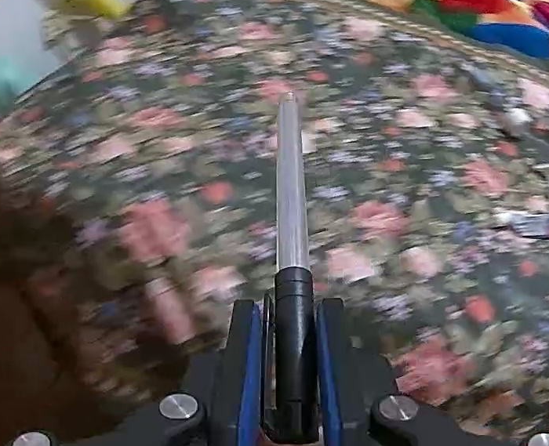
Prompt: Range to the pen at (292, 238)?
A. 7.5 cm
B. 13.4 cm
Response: B

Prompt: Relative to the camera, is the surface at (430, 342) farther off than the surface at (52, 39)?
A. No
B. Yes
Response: A

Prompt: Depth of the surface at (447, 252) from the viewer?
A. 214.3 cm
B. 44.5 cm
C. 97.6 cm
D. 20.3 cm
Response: B

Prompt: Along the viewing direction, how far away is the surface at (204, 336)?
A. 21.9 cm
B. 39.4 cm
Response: B

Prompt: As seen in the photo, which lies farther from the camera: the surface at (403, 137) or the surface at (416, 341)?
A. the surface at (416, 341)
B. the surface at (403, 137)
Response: B

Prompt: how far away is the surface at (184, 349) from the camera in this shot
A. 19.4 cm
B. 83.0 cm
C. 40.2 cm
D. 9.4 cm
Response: C

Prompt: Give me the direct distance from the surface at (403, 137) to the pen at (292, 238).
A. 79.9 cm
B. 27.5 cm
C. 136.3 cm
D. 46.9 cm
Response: D

